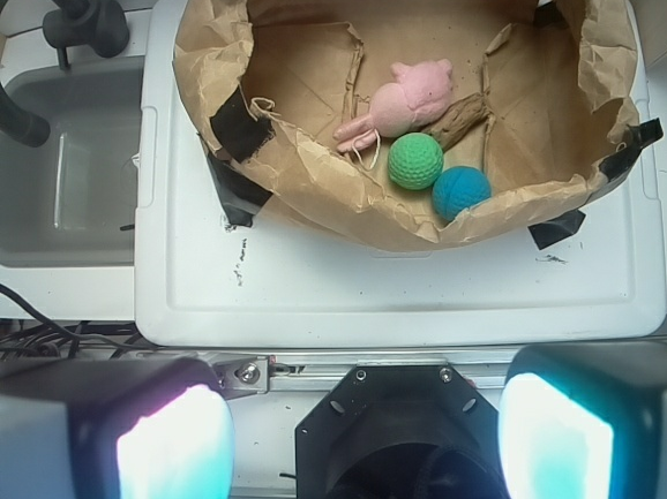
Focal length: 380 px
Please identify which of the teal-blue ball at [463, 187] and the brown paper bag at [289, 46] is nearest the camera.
The teal-blue ball is nearer the lens.

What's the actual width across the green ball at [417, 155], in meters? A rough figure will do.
That'd be about 0.04 meters.

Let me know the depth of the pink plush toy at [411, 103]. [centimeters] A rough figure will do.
Around 26 centimeters.

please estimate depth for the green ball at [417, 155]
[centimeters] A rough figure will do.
Estimated at 26 centimeters.

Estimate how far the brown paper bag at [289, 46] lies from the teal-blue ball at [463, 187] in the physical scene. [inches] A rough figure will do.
~7 inches

